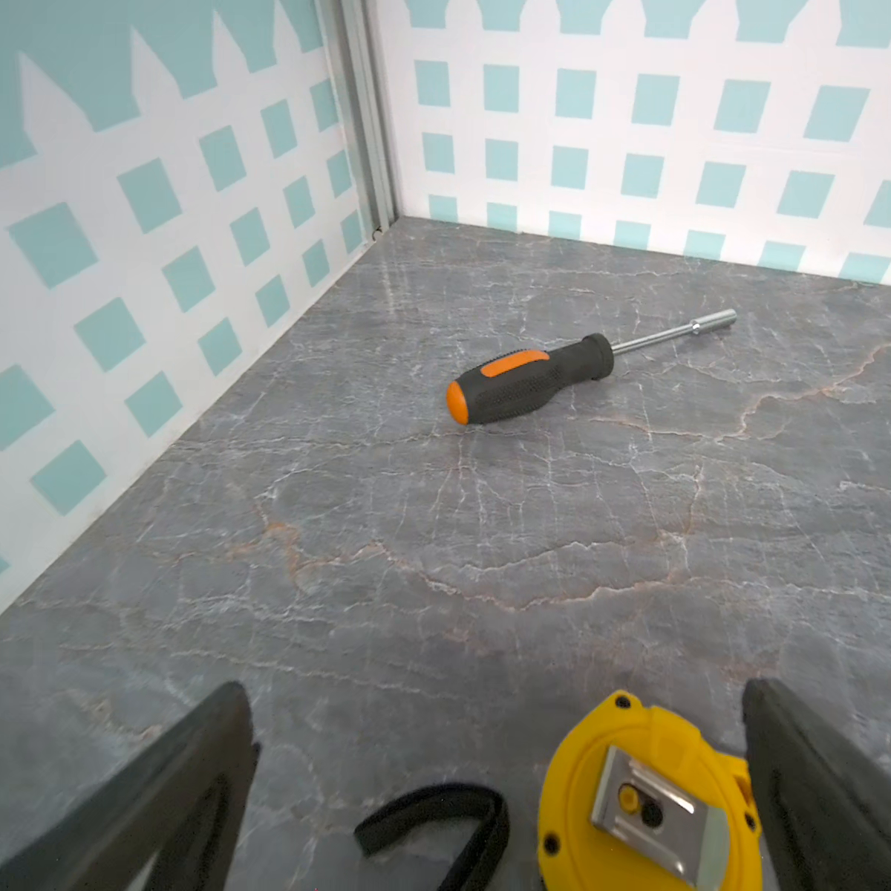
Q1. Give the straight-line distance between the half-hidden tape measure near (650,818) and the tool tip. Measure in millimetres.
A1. around 73 millimetres

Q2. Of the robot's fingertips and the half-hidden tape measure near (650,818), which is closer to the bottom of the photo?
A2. the half-hidden tape measure near (650,818)

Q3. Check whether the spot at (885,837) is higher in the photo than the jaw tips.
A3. no

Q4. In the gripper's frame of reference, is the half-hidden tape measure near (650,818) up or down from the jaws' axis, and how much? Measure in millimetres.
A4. 58 millimetres down

